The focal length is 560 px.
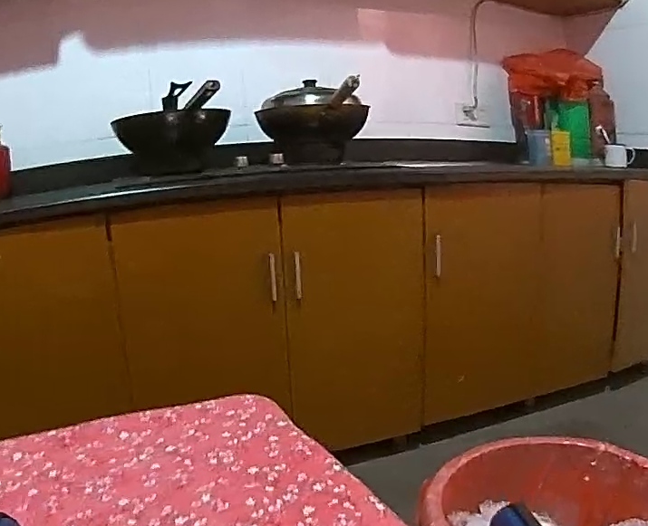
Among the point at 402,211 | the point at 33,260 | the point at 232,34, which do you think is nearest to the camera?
the point at 33,260

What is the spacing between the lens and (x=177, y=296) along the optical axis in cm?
119.2

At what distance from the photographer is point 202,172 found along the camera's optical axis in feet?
4.502

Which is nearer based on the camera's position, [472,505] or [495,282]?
[472,505]

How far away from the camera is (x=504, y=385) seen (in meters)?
1.591

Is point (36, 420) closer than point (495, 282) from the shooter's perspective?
Yes

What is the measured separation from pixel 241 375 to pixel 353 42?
1.238m

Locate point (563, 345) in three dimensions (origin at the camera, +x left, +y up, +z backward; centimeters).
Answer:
(-76.9, -23.6, -166.1)

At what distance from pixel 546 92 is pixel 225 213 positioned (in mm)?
1445

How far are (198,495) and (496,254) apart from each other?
3.961 ft

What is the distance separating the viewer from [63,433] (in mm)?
587

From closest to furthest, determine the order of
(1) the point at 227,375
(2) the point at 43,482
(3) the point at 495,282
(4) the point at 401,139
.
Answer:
(2) the point at 43,482 < (1) the point at 227,375 < (3) the point at 495,282 < (4) the point at 401,139

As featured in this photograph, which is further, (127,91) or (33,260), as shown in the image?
(127,91)

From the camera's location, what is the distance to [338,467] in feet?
1.722

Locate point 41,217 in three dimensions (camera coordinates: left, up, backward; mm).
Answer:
(578, 111, -1055)

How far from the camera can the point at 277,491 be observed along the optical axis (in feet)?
1.588

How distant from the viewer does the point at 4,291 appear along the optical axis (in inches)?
41.12

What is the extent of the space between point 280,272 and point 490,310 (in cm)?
62.9

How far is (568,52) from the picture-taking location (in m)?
2.098

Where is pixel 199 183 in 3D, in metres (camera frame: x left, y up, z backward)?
(0.261, 0.175, -1.171)

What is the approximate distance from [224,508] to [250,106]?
1.501 m

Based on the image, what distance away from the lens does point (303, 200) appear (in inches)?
50.18

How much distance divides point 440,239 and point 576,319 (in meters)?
0.610
